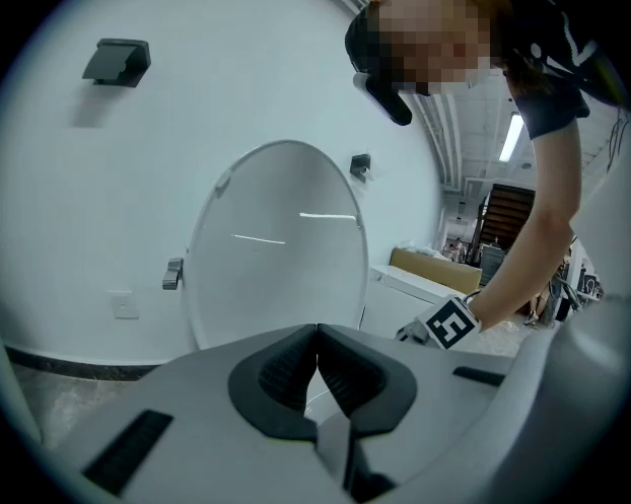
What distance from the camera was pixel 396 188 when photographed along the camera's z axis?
4.101ft

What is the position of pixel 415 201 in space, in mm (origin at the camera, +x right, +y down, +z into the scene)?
(1238, -627, 1654)

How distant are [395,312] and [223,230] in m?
0.989

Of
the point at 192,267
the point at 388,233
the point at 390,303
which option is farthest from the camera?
the point at 388,233

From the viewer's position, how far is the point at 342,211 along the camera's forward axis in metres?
0.342

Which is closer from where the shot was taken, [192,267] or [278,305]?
[192,267]

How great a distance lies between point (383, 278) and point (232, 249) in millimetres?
921

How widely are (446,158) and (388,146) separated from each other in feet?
8.371

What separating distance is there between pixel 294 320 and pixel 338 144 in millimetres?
850

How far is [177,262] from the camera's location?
0.196 metres

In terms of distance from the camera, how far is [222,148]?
0.406 meters

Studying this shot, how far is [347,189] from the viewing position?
348 millimetres

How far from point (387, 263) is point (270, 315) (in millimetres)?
1362

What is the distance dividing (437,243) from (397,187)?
3.444 meters

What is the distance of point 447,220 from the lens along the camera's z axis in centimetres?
373.5

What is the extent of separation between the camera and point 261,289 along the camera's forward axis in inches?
9.34

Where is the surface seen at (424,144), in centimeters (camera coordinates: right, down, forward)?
(163.8, -161.3, 172.7)

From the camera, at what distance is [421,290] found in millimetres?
761

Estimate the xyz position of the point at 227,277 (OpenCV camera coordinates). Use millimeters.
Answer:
(-125, 37, 201)

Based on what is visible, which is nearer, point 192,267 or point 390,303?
point 192,267

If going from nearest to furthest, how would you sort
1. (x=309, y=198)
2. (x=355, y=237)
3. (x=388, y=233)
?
(x=309, y=198), (x=355, y=237), (x=388, y=233)

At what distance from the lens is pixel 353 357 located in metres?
0.070
